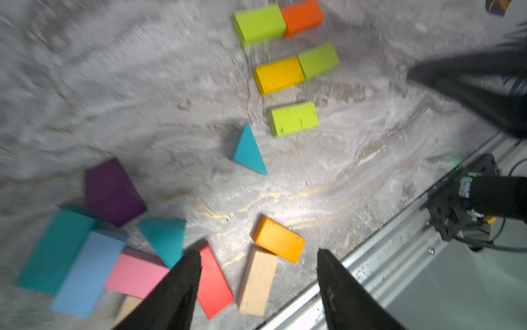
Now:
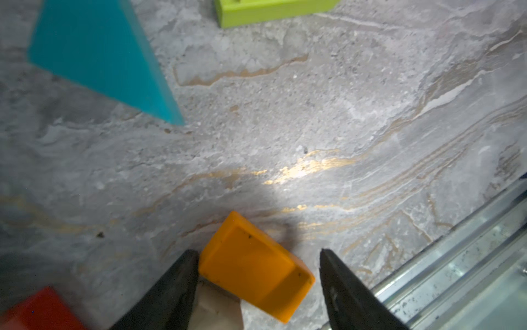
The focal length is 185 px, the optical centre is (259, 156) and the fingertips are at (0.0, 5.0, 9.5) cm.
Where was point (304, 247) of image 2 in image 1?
[308, 230]
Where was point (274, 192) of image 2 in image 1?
[294, 203]
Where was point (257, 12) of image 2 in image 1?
[286, 132]
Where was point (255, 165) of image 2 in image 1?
[286, 191]
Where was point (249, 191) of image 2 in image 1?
[284, 202]
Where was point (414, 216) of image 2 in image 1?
[361, 217]
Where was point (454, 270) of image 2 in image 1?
[388, 249]
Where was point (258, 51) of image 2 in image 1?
[286, 144]
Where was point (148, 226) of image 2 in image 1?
[244, 216]
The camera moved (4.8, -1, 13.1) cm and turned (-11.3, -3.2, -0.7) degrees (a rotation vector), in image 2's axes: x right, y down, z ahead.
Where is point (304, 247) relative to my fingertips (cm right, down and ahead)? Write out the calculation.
Match in image 1: (308, 230)
Lens distortion: small
Without the rotation = (308, 230) rotated by (11.3, 3.2, 0.7) degrees = (315, 192)
Shift in y = 192 − 247 = -55 px
Pixels from centre = 192 − 156 = 36 px
Depth = (focal length × move down − pixels from centre × move ahead) / shift = (185 × (-1) − 36 × 13.1) / (-55) = (-185 − 471.6) / (-55) = -656.6 / (-55) = 11.9 cm
Right of the camera ≈ 2.9 cm
Down from the camera ≈ 5.5 cm
Offset = (right, down, depth) − fingertips = (2.9, 5.5, 11.9) − (0.0, 5.0, 9.5) = (2.9, 0.5, 2.4) cm
If I closed now, would that point be between the fingertips? no
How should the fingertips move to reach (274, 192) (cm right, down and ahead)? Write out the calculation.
Match in image 1: (294, 203)
Lens distortion: small
Without the rotation = (294, 203) rotated by (11.3, 3.2, 0.7) degrees = (303, 166)
Shift in x = 303 − 274 = 29 px
Pixels from centre = 303 − 259 = 44 px
Depth = (focal length × move right − pixels from centre × move ahead) / shift = (185 × 4.8 − 44 × 13.1) / 29 = (888 − 576.4) / 29 = 311.6 / 29 = 10.7 cm
Right of the camera = (x − centre x) × depth / focal length = (274 − 259) × 10.7 / 185 = 0.9 cm
Down from the camera = (y − centre y) × depth / focal length = (192 − 156) × 10.7 / 185 = 2.1 cm
Offset = (right, down, depth) − fingertips = (0.9, 2.1, 10.7) − (0.0, 5.0, 9.5) = (0.9, -2.9, 1.2) cm
If I closed now, would that point be between the fingertips? no
